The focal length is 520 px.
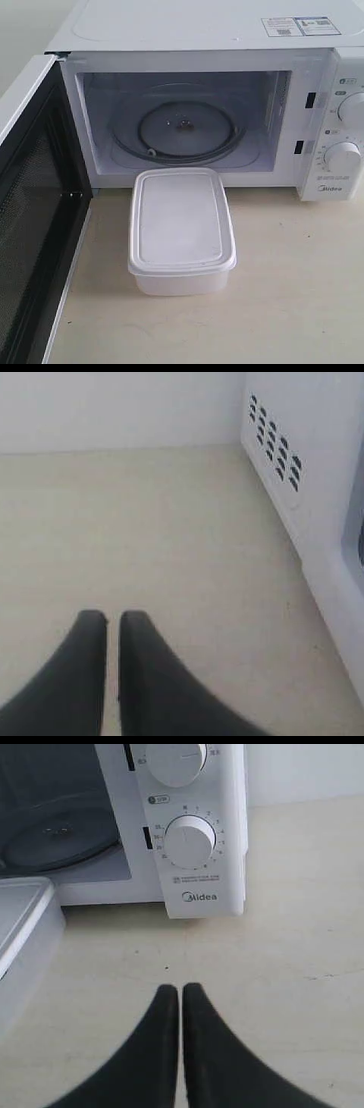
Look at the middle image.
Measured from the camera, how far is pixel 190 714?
0.075 m

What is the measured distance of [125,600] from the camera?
424mm

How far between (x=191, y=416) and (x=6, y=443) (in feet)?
0.764

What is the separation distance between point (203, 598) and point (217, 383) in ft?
0.963

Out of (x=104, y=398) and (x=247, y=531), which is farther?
(x=104, y=398)

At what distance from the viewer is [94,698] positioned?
0.082 metres

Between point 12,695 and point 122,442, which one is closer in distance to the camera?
point 12,695

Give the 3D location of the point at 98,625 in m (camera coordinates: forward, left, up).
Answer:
(0.107, 0.017, -0.015)

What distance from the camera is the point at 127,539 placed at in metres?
0.497

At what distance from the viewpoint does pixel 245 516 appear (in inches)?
21.10

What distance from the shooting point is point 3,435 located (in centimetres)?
62.2

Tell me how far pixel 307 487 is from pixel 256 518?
0.418 ft

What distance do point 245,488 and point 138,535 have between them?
14.6cm

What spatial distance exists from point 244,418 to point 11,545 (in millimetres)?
312

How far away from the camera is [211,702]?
0.081 meters

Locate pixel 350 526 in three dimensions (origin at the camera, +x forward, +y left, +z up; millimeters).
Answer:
(347, -106, 18)

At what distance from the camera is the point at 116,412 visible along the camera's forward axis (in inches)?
24.25

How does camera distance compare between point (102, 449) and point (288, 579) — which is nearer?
point (288, 579)

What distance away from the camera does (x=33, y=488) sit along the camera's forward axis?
58.0 centimetres

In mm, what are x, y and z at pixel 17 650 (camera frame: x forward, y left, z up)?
(376, 121, -71)

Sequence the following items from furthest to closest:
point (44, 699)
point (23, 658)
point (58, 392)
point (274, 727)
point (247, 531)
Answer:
point (58, 392) > point (247, 531) > point (23, 658) > point (274, 727) > point (44, 699)

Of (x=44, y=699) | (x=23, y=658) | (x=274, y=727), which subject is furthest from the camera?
(x=23, y=658)

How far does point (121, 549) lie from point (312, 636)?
7.22 inches
